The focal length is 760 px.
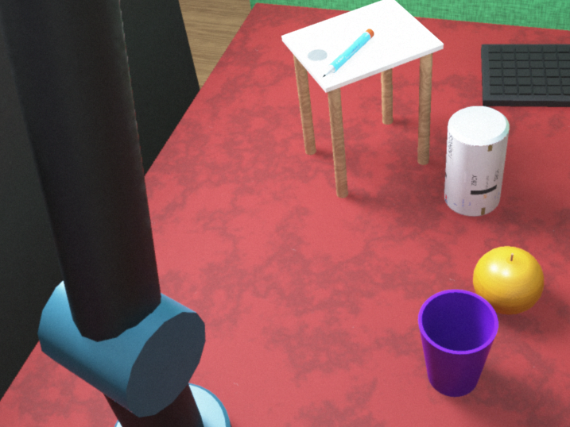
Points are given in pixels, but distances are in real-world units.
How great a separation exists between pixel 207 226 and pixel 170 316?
39.2 cm

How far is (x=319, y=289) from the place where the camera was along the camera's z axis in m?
0.865

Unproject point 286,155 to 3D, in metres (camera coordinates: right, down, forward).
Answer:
(0.002, -0.079, 1.025)

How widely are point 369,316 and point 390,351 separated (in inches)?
1.99

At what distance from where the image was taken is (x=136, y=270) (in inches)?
20.89

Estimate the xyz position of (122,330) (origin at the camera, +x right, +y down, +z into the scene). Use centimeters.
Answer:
(-11.8, 8.5, 55.4)

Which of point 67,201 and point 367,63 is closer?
point 67,201

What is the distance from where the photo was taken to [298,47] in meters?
0.877

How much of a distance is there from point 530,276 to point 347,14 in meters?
0.376

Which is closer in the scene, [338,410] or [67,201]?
[67,201]

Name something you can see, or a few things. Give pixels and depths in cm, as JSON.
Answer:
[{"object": "marker", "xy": [349, 51], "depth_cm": 84.3}, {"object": "can", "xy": [475, 160], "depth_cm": 84.3}, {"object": "cup", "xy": [456, 332], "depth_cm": 76.2}, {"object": "coin", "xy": [317, 55], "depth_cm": 85.8}]

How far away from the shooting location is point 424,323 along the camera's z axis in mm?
724

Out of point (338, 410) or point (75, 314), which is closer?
point (75, 314)

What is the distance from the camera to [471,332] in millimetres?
751

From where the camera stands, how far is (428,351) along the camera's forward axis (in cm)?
71.2

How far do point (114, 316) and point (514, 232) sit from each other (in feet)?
1.719

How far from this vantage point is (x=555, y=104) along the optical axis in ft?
3.363

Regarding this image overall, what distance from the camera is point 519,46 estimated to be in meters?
1.103
